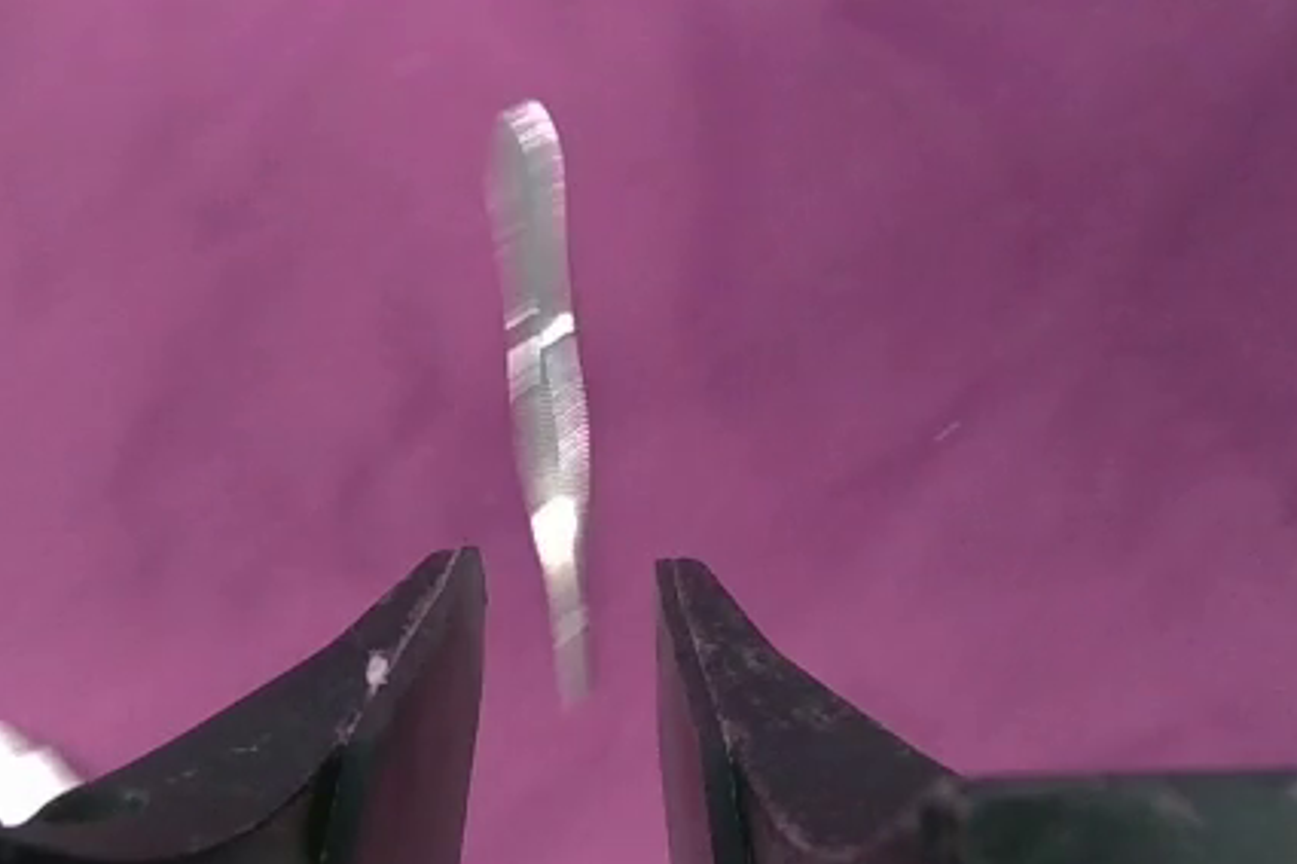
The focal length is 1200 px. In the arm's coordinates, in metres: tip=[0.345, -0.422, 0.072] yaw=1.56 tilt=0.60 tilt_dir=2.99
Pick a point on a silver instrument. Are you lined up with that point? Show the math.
Silver instrument: pixel (529, 184)
Where the gripper would land if lowered straight down: (546, 457)
Error right in the image ≈ -0.001 m
Error up in the image ≈ 0.044 m
Image right, in the arm's axes = (cos(yaw), sin(yaw)) = (cos(1.56), sin(1.56)) = (0.011, 1.000)
Image up, in the arm's axes = (-sin(yaw), cos(yaw)) = (-1.000, 0.011)
Move = error right * image right + error up * image up = -0.001 * (0.011, 1.000) + 0.044 * (-1.000, 0.011) = (-0.044, -0.001) m
Goal = tip + move = (0.345, -0.422) + (-0.044, -0.001) = (0.301, -0.423) m
Length of the move = sqrt((-0.044)^2 + (-0.001)^2) = 0.044 m
Lined up (within 0.02 m)? 0.044 >= 0.02, so no
